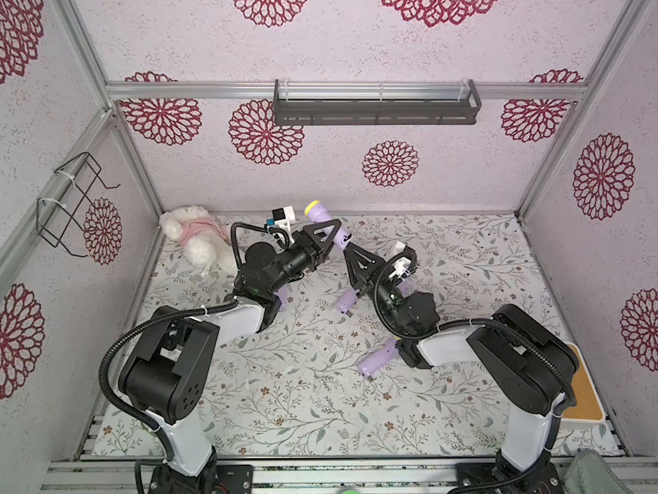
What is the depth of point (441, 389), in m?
0.884
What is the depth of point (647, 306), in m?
0.812
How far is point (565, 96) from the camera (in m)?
0.964
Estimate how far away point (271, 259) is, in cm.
68.2
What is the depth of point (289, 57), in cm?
89.9
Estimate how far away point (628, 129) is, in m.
0.852
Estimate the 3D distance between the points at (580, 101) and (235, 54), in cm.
85.4
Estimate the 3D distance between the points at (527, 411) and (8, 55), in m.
1.018
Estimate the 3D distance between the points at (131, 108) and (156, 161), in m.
0.169
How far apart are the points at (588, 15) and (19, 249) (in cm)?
122.4
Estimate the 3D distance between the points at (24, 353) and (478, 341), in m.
0.801
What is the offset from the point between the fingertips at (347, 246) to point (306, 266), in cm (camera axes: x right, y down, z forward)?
-8.4, 4.1, -3.2
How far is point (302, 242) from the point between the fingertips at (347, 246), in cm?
10.7
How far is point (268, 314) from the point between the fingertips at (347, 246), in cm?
21.8
